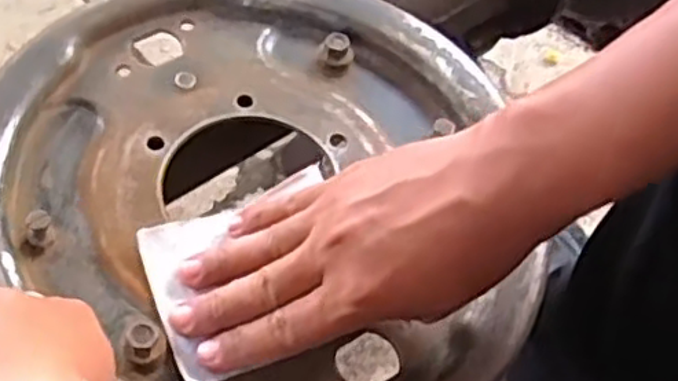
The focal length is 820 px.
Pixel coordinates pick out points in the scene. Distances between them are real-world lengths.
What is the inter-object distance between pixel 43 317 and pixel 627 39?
9.43 inches

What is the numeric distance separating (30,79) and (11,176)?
0.188 ft

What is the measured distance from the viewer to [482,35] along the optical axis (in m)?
0.60

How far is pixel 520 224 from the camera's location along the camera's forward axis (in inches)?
13.31

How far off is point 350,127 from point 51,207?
0.17 m

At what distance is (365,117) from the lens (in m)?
0.46

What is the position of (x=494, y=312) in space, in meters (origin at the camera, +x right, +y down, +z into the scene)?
(0.072, 0.058, 0.395)

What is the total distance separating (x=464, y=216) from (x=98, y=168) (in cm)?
19.4

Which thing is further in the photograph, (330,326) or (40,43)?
(40,43)

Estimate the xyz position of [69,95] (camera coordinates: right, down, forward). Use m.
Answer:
(-0.150, -0.052, 0.444)

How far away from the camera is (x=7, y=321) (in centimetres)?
24.7

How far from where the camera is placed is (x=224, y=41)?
0.48 meters

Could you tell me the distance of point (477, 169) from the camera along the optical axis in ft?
1.12

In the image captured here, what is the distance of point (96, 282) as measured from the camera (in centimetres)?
38.4

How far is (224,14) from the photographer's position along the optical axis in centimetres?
48.9

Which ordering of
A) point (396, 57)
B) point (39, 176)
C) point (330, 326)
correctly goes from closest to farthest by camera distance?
point (330, 326), point (39, 176), point (396, 57)

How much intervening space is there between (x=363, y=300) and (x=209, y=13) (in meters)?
0.23

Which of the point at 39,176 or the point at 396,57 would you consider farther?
the point at 396,57

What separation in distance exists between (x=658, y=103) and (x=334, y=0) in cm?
22.5

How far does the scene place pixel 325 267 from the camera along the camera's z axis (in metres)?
0.35

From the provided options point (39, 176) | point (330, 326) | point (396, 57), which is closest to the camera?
point (330, 326)

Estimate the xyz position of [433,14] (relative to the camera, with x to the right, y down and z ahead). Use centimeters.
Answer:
(6.0, -11.5, 55.3)
